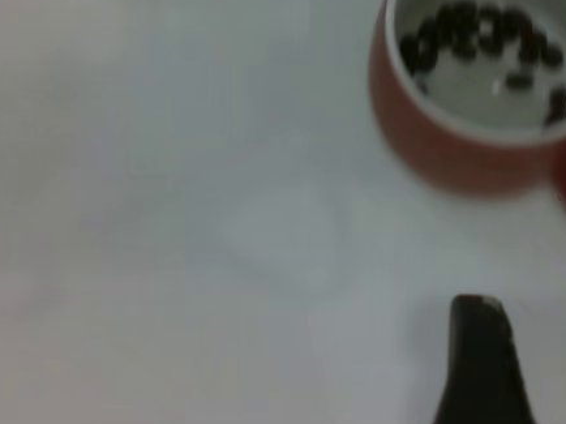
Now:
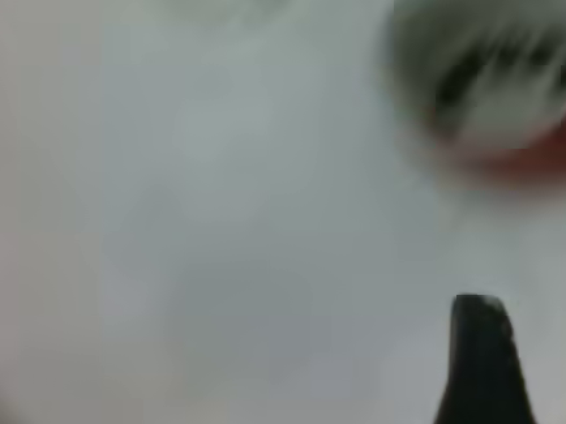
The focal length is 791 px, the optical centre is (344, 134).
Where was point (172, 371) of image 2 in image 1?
out of view
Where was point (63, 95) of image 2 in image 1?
out of view
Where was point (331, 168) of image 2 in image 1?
out of view
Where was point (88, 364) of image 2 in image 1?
out of view
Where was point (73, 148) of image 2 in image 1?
out of view
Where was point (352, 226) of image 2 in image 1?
out of view
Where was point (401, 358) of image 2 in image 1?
out of view
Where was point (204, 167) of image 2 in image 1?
out of view
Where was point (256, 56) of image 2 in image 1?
out of view
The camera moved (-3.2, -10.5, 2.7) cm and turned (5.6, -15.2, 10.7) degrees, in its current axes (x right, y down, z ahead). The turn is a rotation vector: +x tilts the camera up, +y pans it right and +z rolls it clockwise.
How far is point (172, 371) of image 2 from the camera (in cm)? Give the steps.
In image 1: out of view, so can't triangulate
Estimated depth ≈ 33.4 cm
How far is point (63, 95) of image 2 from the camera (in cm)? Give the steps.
In image 1: out of view, so can't triangulate
Estimated depth ≈ 38.5 cm
